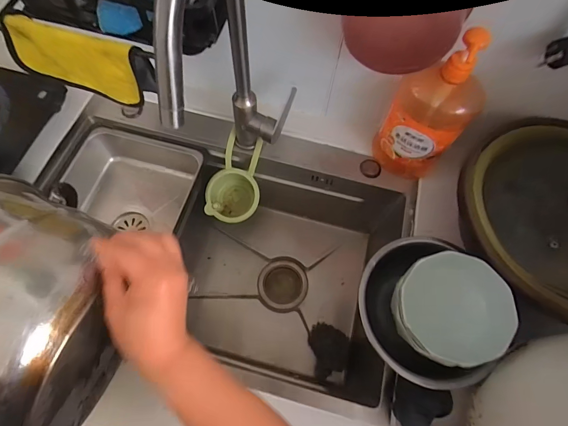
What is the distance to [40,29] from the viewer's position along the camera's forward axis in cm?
42.0

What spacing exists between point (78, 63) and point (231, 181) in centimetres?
33.8

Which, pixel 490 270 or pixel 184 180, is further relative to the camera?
pixel 184 180

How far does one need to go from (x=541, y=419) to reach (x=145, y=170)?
2.410ft

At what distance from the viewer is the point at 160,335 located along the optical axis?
28.7 centimetres

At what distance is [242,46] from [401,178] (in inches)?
14.87

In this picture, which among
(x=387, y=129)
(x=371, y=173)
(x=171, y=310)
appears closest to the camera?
(x=171, y=310)

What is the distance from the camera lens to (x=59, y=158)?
0.62 meters

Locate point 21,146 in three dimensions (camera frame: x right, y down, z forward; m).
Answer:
(-0.468, -0.120, 0.592)

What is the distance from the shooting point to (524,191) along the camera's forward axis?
1.744 ft

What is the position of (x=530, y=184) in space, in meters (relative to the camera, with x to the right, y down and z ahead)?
(0.389, -0.045, 0.523)

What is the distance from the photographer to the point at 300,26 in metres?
0.66

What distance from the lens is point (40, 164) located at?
23.74 inches

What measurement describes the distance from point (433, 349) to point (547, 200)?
0.28 m

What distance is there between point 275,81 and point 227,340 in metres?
0.71

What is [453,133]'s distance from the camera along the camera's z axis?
1.661 feet

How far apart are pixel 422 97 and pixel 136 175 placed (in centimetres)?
57.2

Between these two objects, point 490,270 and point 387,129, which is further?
point 387,129

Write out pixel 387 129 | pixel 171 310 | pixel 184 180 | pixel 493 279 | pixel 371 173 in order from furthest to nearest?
pixel 184 180, pixel 371 173, pixel 387 129, pixel 493 279, pixel 171 310

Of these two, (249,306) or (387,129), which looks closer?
(387,129)

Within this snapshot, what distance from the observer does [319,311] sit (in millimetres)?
742

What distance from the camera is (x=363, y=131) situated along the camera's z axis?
62.0 centimetres

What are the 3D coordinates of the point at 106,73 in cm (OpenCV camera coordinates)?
(-24.4, -19.1, 45.4)
